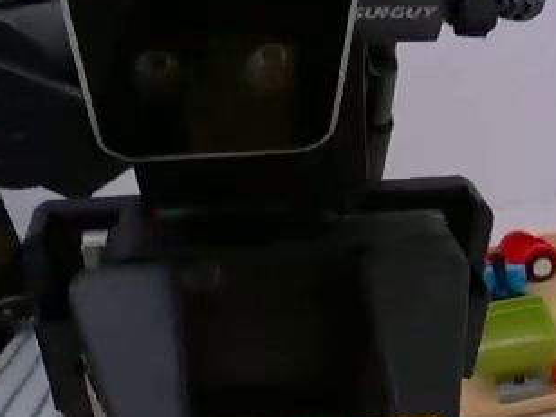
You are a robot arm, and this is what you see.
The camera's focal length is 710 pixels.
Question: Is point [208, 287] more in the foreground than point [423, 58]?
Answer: yep

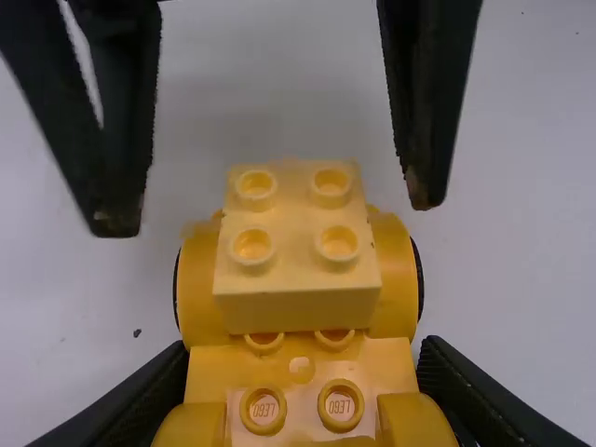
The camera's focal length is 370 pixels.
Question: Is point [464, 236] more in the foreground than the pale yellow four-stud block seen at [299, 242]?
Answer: nope

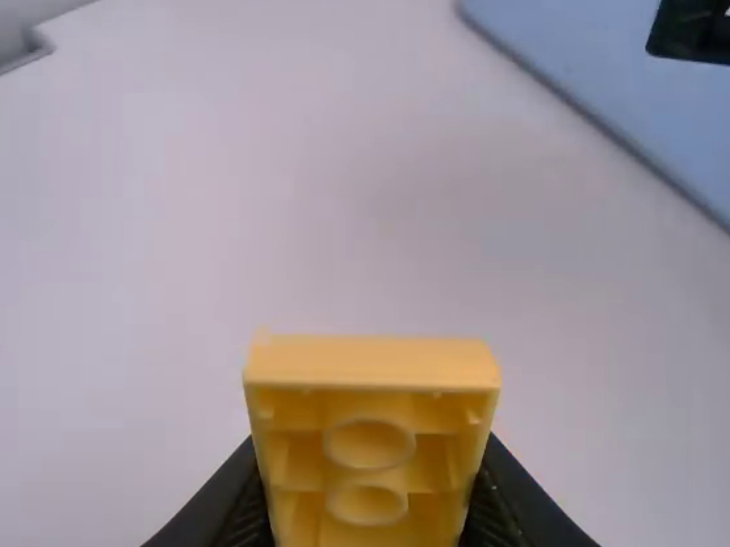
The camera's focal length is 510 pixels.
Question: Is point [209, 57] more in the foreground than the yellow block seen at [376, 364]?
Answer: nope

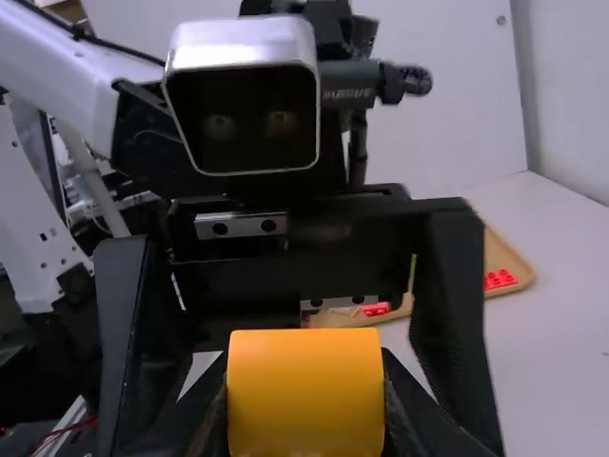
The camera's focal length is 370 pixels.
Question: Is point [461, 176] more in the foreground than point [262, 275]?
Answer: nope

